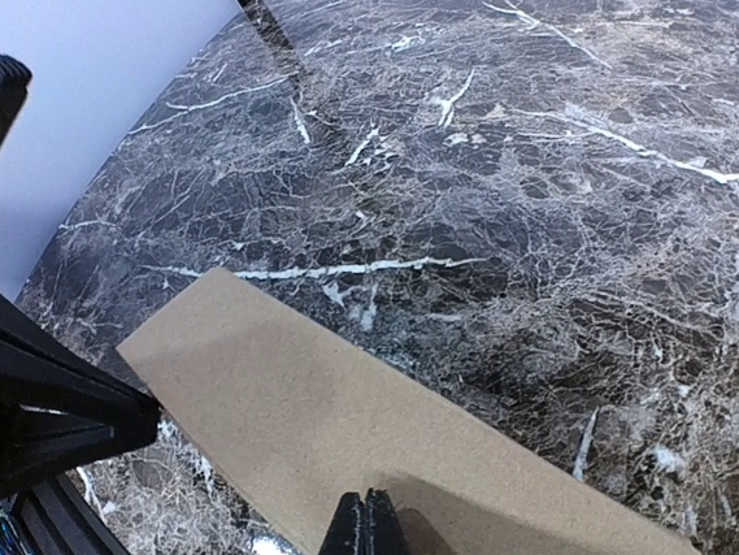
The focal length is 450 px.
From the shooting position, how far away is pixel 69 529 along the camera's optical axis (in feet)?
0.765

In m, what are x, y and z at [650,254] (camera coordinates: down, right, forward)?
(-0.012, 0.140, 0.193)

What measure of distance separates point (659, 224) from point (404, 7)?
36.4 cm

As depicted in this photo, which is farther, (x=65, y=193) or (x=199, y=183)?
(x=65, y=193)

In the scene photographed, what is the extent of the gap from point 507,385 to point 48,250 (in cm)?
55.1

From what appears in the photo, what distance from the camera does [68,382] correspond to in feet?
0.385

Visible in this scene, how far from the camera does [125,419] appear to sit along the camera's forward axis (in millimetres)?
129

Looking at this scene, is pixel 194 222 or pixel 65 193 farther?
pixel 65 193

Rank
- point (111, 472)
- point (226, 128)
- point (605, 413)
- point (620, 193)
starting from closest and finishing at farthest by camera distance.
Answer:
point (605, 413), point (620, 193), point (111, 472), point (226, 128)

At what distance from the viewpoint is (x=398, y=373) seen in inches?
4.53

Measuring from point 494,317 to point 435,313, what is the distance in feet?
0.099

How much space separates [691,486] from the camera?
13.4cm

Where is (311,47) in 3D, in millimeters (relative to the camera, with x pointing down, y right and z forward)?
(-254, -64, 445)

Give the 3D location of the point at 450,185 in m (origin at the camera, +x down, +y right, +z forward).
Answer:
(-0.056, 0.049, 0.264)

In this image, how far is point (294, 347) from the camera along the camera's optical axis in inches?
5.07

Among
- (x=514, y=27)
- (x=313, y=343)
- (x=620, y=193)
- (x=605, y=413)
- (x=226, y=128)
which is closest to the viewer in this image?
(x=313, y=343)

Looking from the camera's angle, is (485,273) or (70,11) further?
(70,11)

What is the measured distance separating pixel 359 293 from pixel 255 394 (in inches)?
5.16

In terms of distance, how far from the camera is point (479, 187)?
10.00 inches

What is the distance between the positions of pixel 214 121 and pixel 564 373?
16.28 inches

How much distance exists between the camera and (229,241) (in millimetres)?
316

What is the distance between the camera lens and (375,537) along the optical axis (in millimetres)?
72

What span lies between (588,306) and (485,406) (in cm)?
6.8
